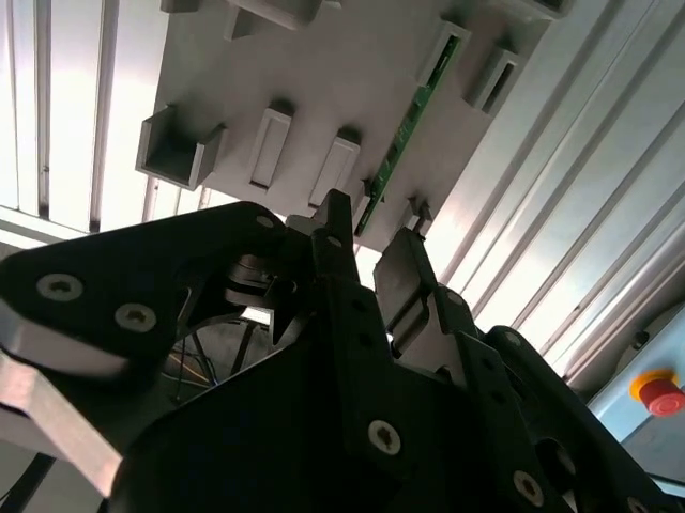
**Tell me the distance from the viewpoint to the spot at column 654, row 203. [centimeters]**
30.3 cm.

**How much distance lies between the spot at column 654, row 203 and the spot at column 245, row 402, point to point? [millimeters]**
343 mm.

